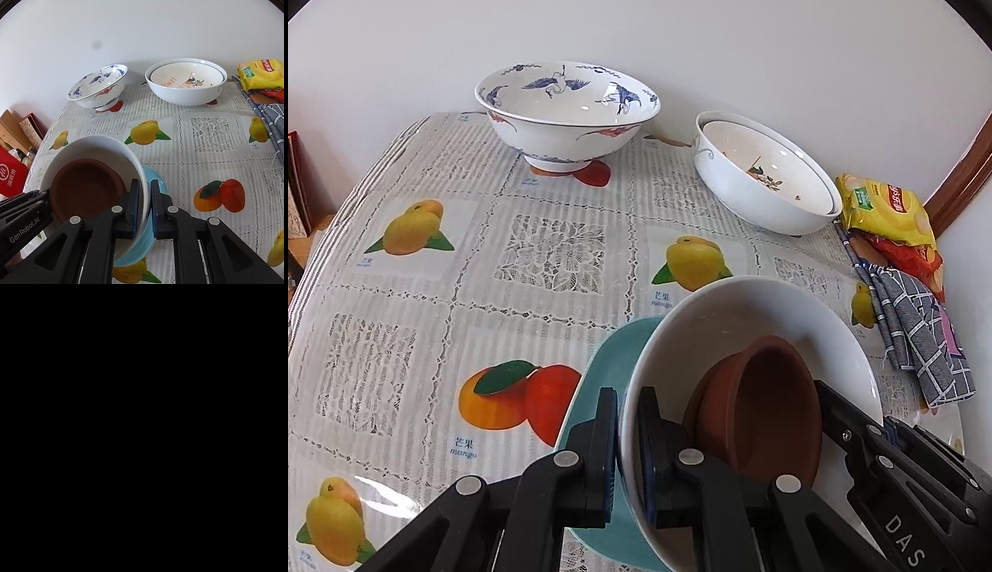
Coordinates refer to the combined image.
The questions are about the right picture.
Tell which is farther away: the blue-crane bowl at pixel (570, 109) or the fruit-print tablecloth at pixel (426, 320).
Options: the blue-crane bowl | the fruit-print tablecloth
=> the blue-crane bowl
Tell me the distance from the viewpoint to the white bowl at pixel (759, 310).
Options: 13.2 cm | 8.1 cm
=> 13.2 cm
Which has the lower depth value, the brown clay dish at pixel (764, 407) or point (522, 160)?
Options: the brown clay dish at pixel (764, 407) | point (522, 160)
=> the brown clay dish at pixel (764, 407)
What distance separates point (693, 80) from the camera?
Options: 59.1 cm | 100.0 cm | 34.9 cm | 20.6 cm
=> 34.9 cm
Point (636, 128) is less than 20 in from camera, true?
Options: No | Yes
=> Yes
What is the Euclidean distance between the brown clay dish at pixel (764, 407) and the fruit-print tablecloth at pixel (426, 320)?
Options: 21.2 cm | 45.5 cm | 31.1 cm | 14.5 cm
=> 21.2 cm
